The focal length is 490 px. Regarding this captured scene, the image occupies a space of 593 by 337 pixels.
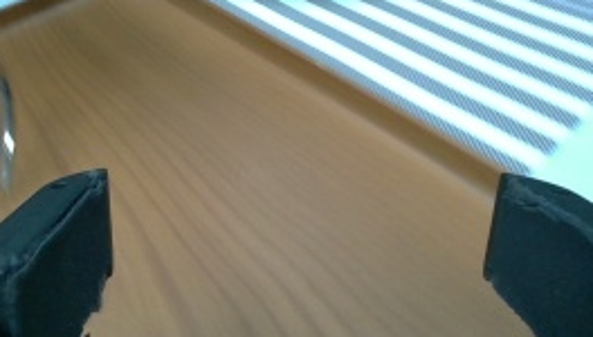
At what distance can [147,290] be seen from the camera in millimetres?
174

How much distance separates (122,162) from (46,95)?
0.242 ft

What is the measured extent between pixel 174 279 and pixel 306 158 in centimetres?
7.8

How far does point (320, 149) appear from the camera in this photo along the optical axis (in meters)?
0.220

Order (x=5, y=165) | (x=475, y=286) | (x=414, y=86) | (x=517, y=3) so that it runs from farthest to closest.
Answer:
(x=517, y=3)
(x=414, y=86)
(x=5, y=165)
(x=475, y=286)

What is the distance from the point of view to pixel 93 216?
0.083 m

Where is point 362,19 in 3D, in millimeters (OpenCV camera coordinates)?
(39, -90, 298)

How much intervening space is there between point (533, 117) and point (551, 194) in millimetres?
167

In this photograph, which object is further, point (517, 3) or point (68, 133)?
point (517, 3)

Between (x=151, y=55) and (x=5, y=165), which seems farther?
(x=151, y=55)

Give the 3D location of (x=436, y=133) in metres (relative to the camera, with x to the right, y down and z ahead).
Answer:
(0.059, -0.015, 0.213)

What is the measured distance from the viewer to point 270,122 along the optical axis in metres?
0.232

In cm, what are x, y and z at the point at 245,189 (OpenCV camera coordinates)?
(-2.2, 0.9, 20.5)

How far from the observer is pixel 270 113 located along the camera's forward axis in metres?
0.236

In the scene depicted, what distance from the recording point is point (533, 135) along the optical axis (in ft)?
0.757

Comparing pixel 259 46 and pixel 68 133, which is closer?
pixel 68 133

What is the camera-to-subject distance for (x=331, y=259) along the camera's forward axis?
183 mm

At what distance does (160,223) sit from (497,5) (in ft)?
0.791

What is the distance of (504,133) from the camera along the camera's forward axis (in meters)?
0.232

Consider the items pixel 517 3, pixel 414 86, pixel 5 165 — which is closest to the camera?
pixel 5 165

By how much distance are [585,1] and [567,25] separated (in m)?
0.033

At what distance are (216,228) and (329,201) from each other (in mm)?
47

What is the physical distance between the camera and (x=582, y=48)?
0.903ft
